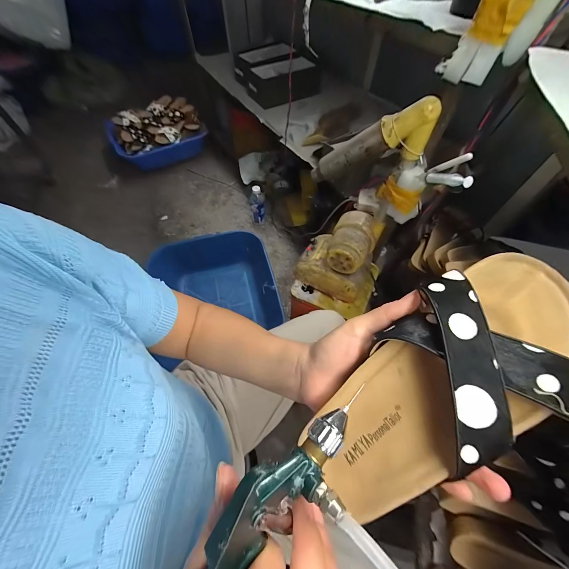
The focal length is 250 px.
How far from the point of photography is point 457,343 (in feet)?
0.532

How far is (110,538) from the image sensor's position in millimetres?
174

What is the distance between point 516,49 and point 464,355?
1.826 feet

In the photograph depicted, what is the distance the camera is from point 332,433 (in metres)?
0.144

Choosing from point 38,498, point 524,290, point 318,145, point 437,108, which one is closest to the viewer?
point 38,498

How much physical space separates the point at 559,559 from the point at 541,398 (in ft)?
1.073

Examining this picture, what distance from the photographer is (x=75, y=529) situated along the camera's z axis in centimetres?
15.7

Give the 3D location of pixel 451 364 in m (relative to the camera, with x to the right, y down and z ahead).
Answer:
(0.107, 0.051, 0.159)

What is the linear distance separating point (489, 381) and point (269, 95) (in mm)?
1348

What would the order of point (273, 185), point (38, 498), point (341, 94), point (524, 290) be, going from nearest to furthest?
point (38, 498) < point (524, 290) < point (341, 94) < point (273, 185)

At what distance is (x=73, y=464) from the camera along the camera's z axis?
0.527 feet

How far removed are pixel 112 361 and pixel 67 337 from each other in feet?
0.122

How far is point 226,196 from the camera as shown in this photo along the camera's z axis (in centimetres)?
155.5

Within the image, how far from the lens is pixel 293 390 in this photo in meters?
0.241

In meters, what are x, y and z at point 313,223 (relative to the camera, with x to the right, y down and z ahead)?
(0.151, -0.319, 1.304)

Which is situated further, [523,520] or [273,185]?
[273,185]

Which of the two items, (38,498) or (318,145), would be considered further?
(318,145)

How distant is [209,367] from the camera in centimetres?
32.5

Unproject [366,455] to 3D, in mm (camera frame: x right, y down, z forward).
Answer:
(61, 127, 185)

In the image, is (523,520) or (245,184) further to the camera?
(245,184)

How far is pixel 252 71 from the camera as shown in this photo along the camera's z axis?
112.7 cm

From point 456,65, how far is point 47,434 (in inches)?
27.38

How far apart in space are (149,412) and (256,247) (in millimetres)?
1003
